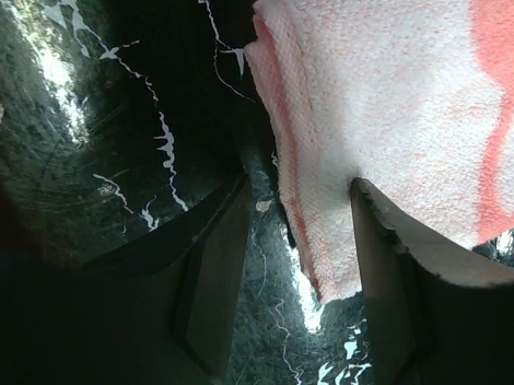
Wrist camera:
Q1. does the gripper need to shift right to line up with the pink towel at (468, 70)
(Y/N)
A1. Y

Q2. Determine the axial distance between the fingertips and the pink towel. Answer in mm. Use a full sentence.
A2. The forward offset of the pink towel from the gripper's fingertips along the gripper's pointing direction is 20 millimetres.

